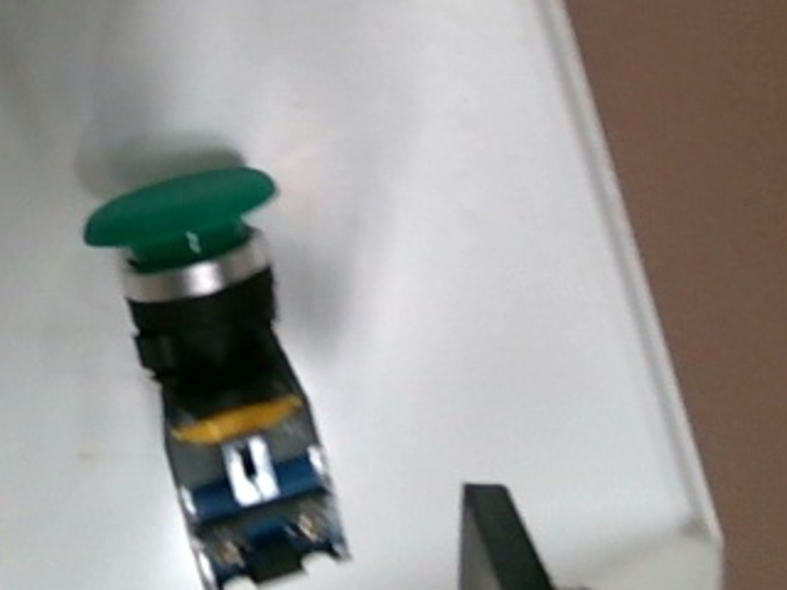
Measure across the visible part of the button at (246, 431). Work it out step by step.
True span ≈ 9.4 cm
Edge pixels: (168, 177), (291, 577)
Apparent span = √((291 − 168)² + (577 − 177)²) = 418 px
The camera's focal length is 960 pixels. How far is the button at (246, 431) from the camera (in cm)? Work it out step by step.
Distance = focal length × true span / apparent span = 960 × 9.4 / 418 = 21.6 cm
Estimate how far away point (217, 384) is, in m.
0.205
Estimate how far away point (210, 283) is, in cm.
20.1
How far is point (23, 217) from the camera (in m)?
0.215
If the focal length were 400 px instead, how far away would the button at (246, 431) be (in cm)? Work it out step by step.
Distance = focal length × true span / apparent span = 400 × 9.4 / 418 = 9.0 cm
